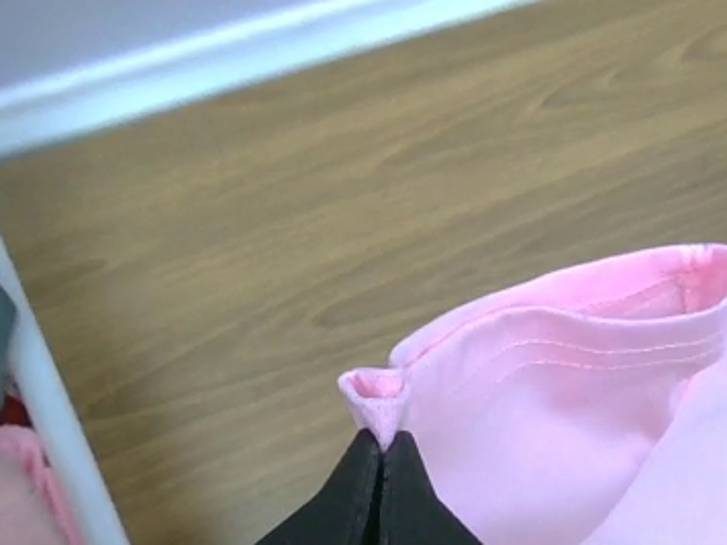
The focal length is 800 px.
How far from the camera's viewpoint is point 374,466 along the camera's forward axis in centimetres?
12.2

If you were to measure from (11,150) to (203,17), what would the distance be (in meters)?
0.12

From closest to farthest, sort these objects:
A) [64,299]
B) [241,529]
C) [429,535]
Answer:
[429,535] → [241,529] → [64,299]

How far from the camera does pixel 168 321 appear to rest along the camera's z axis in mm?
403

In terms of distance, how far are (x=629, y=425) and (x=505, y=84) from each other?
0.927ft

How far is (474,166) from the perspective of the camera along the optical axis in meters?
0.43

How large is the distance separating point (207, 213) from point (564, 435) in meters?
0.27

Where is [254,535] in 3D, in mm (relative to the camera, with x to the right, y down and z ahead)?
(-51, 123, 368)

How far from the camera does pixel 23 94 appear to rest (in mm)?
448

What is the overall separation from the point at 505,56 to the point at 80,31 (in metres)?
0.23

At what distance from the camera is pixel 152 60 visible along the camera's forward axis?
458 mm

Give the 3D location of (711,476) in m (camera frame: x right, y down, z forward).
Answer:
(0.099, 0.058, 0.216)

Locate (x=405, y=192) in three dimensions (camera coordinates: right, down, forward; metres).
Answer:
(0.023, -0.041, 0.428)

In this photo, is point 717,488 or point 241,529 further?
point 241,529

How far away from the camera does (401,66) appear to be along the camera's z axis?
1.492 feet

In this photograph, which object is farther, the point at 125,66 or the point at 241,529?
the point at 125,66

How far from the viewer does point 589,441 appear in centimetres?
20.8

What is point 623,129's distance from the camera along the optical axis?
443mm

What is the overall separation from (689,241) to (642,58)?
0.11 metres

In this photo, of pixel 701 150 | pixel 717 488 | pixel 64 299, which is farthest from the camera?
pixel 701 150

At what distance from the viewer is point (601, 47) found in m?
0.46

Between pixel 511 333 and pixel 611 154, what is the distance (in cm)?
27.6

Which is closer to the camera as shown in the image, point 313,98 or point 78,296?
point 78,296
